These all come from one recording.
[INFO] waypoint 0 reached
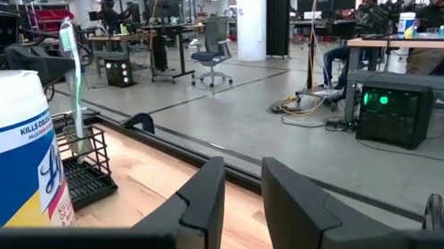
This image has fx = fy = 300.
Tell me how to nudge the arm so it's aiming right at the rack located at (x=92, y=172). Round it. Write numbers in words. eight inches to the left / eight inches down
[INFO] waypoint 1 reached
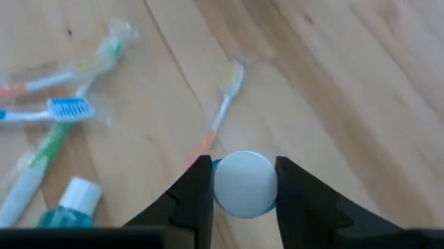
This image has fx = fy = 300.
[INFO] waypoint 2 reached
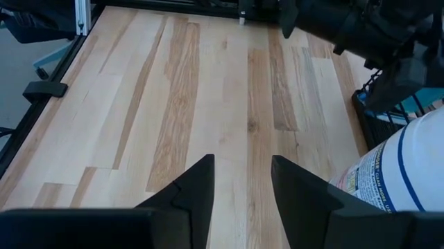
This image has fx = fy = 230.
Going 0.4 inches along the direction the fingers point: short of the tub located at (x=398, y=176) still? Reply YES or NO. YES
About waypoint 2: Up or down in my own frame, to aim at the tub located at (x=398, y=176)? down
